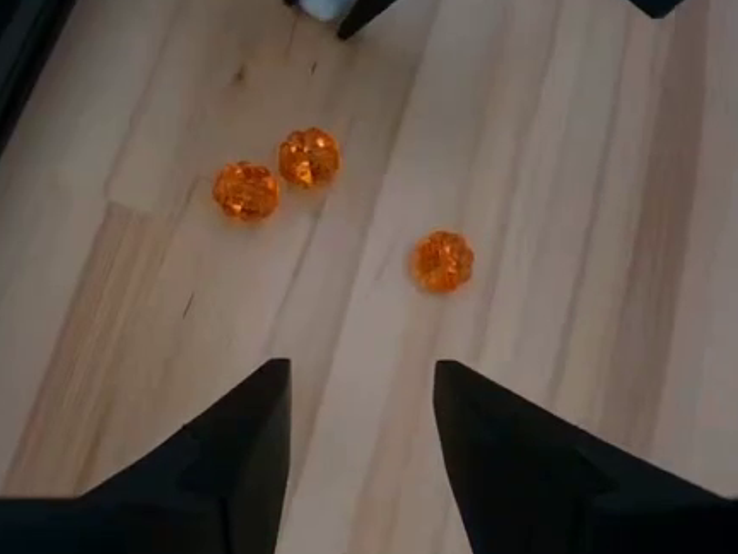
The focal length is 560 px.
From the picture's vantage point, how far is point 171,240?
0.624ft

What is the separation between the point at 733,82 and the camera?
0.953 ft

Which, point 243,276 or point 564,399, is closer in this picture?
point 243,276

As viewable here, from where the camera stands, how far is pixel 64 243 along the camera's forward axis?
0.586 ft

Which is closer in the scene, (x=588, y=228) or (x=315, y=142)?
(x=315, y=142)

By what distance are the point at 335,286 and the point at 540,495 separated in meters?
0.14

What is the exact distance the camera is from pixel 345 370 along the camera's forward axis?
0.664 ft

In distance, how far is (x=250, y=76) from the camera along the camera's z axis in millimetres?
210

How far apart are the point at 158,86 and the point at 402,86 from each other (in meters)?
0.10

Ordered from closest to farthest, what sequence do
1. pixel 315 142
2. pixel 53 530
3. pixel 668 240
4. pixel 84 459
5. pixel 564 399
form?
pixel 53 530
pixel 84 459
pixel 315 142
pixel 564 399
pixel 668 240

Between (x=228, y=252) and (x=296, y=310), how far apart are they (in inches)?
1.27

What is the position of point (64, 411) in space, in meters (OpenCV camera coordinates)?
(-0.099, 0.043, 0.170)

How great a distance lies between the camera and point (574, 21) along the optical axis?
265 millimetres

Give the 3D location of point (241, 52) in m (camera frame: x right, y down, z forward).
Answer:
(-0.049, -0.086, 0.211)

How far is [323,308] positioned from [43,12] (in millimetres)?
140

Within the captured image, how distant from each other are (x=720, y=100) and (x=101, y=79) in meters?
0.28

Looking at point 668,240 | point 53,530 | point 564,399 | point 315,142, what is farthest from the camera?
point 668,240

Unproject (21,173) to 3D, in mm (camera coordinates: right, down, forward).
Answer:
(-118, -35, 178)

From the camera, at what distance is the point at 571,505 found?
0.06 metres

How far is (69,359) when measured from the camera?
17.3cm

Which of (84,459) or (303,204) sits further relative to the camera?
(303,204)

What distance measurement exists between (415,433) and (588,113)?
163mm

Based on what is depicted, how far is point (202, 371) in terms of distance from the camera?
0.19m
